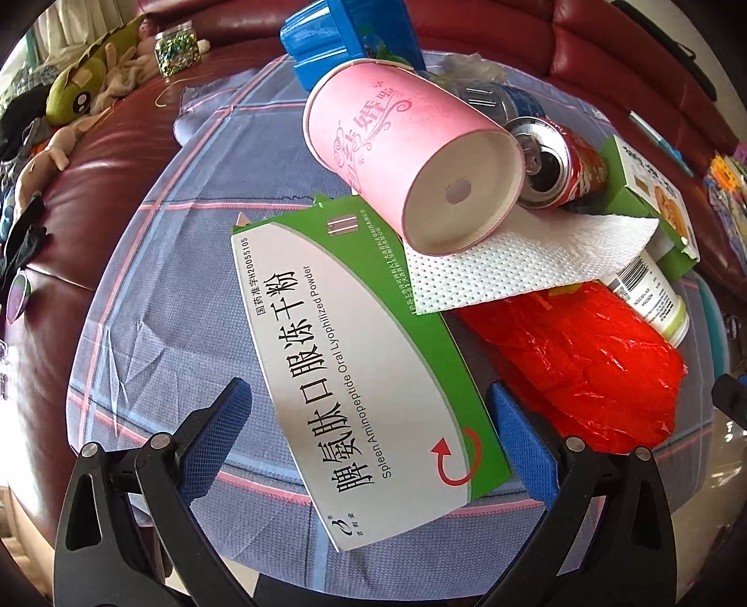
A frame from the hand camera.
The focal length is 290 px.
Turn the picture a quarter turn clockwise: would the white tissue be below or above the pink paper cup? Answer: below
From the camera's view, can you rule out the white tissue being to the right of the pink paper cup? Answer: no
